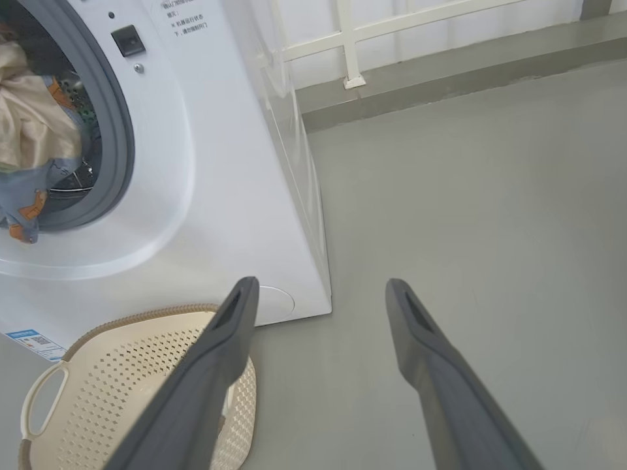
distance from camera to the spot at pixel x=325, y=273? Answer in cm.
52.2 cm
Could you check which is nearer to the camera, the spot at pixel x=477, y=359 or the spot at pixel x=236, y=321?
the spot at pixel x=236, y=321
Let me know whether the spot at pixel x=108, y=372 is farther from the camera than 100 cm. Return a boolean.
false
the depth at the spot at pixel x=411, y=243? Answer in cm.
60.8 cm
